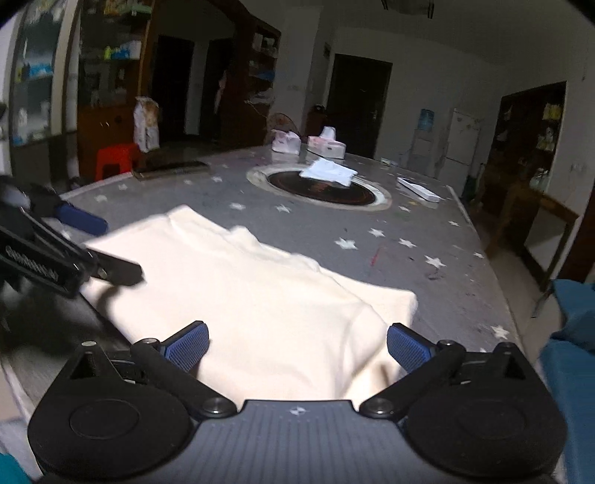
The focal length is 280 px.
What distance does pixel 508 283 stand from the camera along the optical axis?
1799 mm

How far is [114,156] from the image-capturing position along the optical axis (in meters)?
1.59

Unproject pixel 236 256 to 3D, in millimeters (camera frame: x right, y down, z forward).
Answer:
(-53, -1, 238)

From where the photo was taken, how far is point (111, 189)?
1.325 feet

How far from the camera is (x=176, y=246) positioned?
0.763 feet

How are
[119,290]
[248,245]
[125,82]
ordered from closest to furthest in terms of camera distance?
[119,290] < [248,245] < [125,82]

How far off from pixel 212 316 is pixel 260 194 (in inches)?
12.70

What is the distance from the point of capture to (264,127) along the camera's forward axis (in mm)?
4055

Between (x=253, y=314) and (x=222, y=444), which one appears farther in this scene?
(x=253, y=314)

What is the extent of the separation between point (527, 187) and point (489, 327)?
210.2 centimetres

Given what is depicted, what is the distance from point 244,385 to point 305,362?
3.6 centimetres

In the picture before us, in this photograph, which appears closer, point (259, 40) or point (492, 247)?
point (492, 247)

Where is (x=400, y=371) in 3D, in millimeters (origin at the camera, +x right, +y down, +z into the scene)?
(71, 78, 168)

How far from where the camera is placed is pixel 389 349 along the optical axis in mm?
135

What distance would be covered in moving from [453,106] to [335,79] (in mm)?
2133

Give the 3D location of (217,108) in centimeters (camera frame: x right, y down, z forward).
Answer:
(-120.2, -223.5, 360.7)

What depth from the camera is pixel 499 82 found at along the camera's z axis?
3.06 metres

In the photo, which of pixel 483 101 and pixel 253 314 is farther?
pixel 483 101

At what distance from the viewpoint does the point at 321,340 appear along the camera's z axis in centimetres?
16.1

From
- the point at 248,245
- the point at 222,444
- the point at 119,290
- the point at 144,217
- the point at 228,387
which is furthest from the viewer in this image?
the point at 144,217

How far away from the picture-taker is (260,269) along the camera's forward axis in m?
0.23

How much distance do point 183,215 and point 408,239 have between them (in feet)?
1.03

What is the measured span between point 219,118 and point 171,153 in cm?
88.3
